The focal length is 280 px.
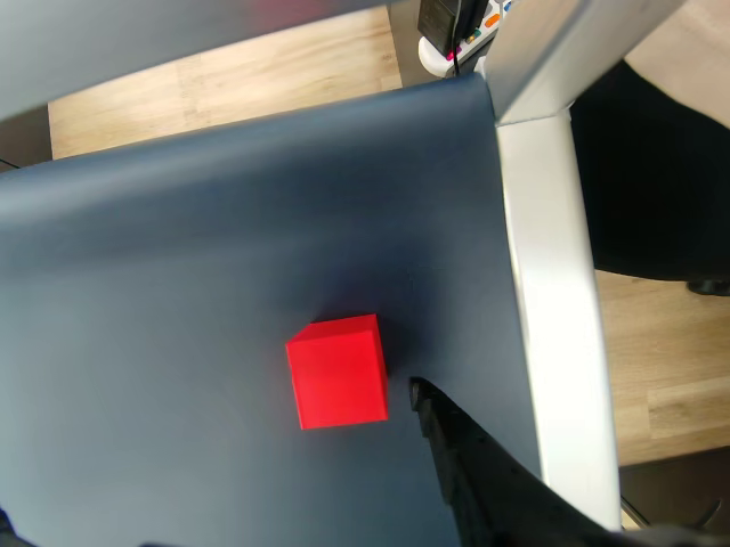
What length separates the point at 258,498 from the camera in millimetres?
142

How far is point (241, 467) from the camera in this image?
0.141 metres

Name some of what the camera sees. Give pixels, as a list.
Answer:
- red cube (337, 373)

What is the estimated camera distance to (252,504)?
142mm

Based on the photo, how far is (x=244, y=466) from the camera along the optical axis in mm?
140

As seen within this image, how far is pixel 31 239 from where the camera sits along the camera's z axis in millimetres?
136
